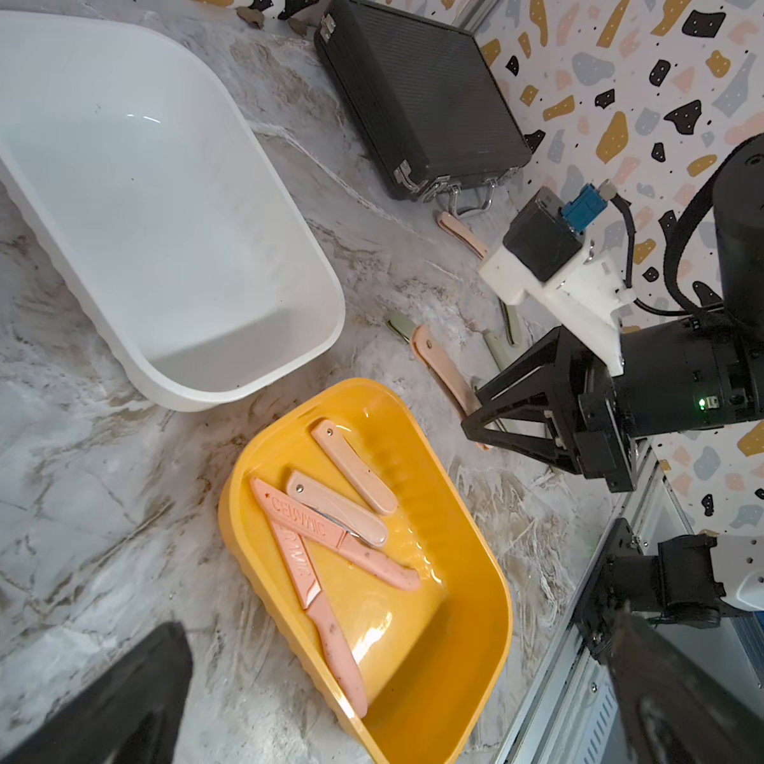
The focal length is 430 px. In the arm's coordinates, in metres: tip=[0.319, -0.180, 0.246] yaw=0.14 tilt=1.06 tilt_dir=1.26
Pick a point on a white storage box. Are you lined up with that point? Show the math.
White storage box: at (141, 198)
Spot straight below the gripper: (170, 621)
Offset right in the image ≈ -0.077 m
Offset up in the image ≈ 0.268 m
Image right, in the arm's axes = (cos(yaw), sin(yaw)) = (cos(0.14), sin(0.14)) = (0.990, 0.140)
Image up, in the arm's axes = (-sin(yaw), cos(yaw)) = (-0.140, 0.990)
Move = offset right * image right + offset up * image up = -0.077 * (0.990, 0.140) + 0.268 * (-0.140, 0.990) = (-0.114, 0.255) m
New position = tip + move = (0.319, -0.180) + (-0.114, 0.255) = (0.205, 0.075) m
Length of the move = sqrt((-0.114)^2 + 0.255^2) = 0.279 m
Lined up (within 0.02 m)? 0.279 >= 0.02, so no
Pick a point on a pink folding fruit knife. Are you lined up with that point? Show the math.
Pink folding fruit knife: at (440, 370)
Spot straight below the gripper: (170, 621)
Offset right in the image ≈ 0.223 m
Offset up in the image ≈ 0.228 m
Image right, in the arm's axes = (cos(yaw), sin(yaw)) = (cos(0.14), sin(0.14)) = (0.990, 0.140)
Image up, in the arm's axes = (-sin(yaw), cos(yaw)) = (-0.140, 0.990)
Move = offset right * image right + offset up * image up = 0.223 * (0.990, 0.140) + 0.228 * (-0.140, 0.990) = (0.189, 0.257) m
New position = tip + move = (0.319, -0.180) + (0.189, 0.257) = (0.508, 0.077) m
Length of the move = sqrt(0.189^2 + 0.257^2) = 0.319 m
Lined up (within 0.02 m)? 0.319 >= 0.02, so no
